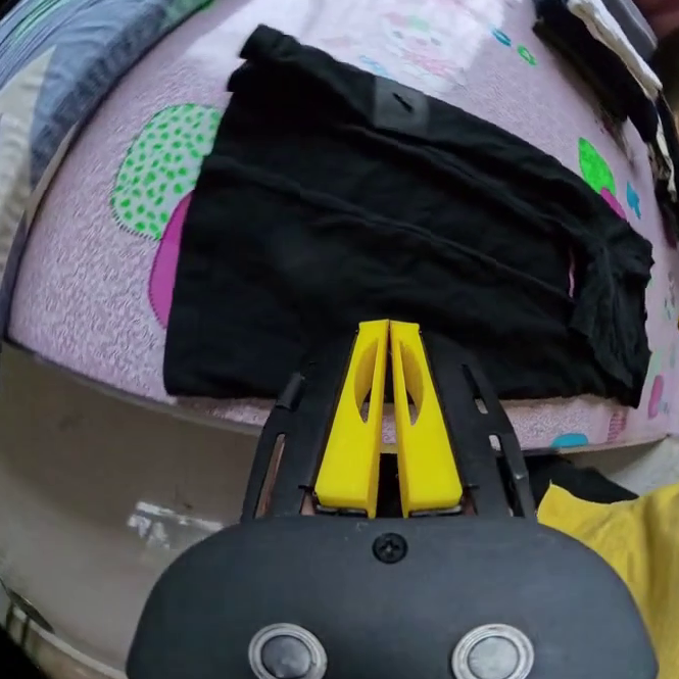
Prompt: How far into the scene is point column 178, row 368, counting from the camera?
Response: 190 millimeters.

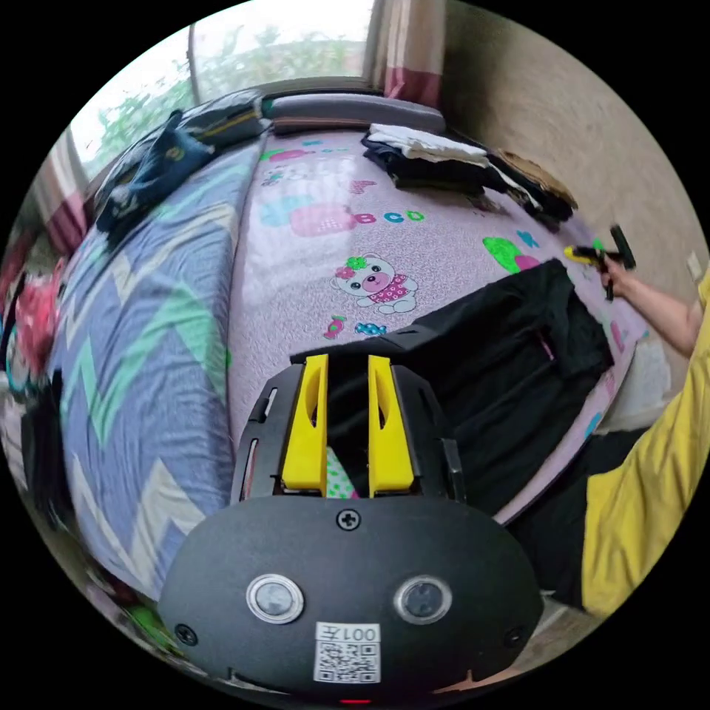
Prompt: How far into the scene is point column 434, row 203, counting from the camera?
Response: 443 millimeters.

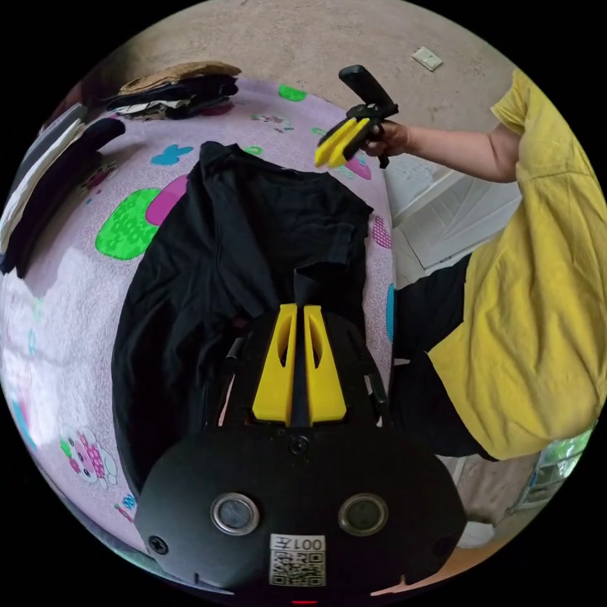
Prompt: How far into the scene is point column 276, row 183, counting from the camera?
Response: 290 millimeters.

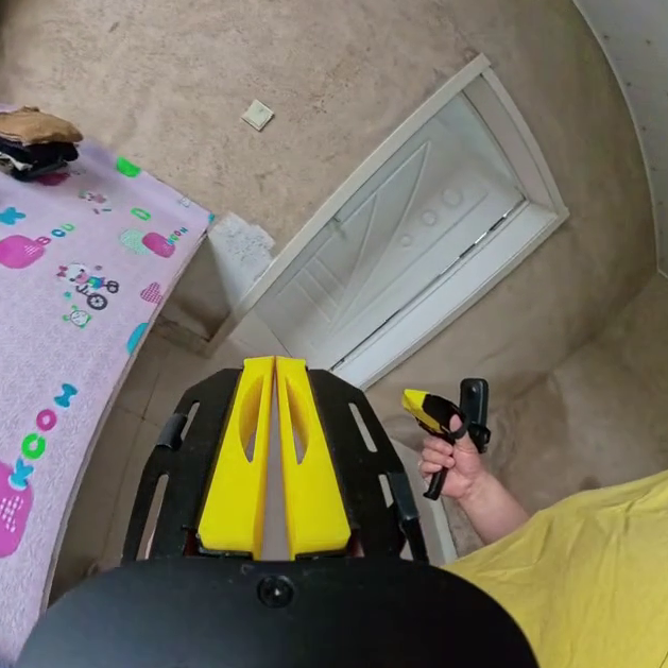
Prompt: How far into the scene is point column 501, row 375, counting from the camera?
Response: 2248 millimeters.

